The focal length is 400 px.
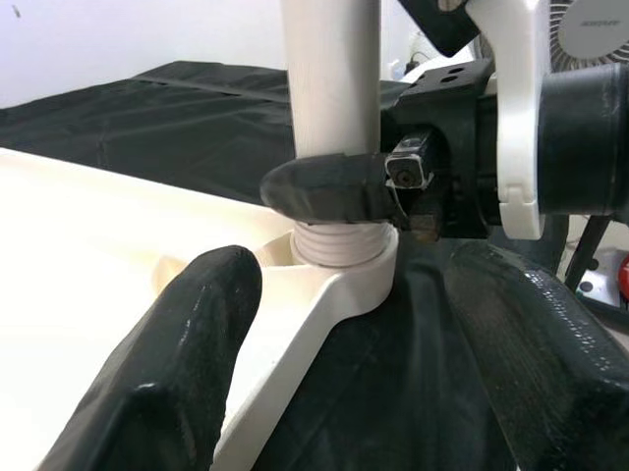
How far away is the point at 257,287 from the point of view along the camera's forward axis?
0.331ft

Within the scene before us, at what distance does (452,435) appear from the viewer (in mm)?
169

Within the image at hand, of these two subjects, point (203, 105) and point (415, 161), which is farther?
point (203, 105)

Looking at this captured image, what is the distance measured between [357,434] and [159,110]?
51.0 cm

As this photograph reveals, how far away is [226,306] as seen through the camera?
0.08 meters

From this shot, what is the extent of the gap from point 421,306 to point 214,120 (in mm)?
373

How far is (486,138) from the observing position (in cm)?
12.8

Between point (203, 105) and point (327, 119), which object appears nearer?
point (327, 119)

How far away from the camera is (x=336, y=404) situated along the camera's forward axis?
183mm

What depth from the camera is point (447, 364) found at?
0.20m

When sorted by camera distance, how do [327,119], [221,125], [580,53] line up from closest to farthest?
[327,119]
[580,53]
[221,125]

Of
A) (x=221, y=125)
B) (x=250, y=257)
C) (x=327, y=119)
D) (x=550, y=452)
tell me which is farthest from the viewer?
(x=221, y=125)

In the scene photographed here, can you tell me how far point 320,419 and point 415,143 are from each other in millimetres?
126

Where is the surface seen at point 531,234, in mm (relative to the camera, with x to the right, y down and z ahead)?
(69, 1, 130)

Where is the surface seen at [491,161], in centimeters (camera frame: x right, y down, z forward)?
(5.5, -2.3, 12.8)

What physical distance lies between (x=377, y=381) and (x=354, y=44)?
148 mm

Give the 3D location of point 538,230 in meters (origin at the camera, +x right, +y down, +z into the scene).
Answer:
(0.071, -0.001, 0.129)

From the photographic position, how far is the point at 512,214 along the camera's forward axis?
0.417 feet

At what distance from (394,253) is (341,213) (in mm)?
65

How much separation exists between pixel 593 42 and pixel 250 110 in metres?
0.36

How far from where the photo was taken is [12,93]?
1.637 ft

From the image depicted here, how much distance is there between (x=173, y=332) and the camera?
0.06m

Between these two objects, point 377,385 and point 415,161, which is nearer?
point 415,161
